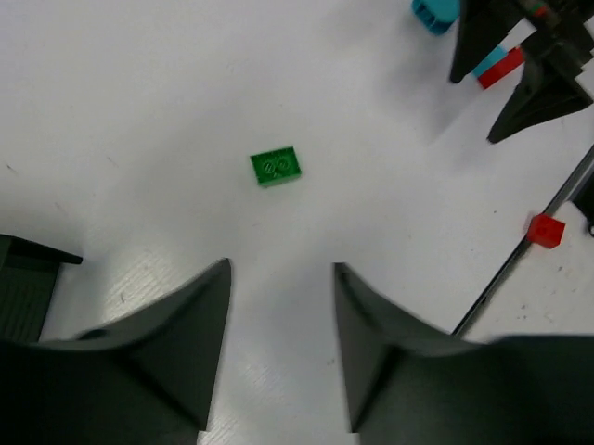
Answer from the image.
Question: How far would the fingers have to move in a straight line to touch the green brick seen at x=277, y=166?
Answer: 10 in

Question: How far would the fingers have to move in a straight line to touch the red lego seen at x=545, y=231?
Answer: 17 in

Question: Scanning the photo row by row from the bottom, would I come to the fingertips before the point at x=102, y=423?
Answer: no

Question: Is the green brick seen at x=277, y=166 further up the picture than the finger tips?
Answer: yes

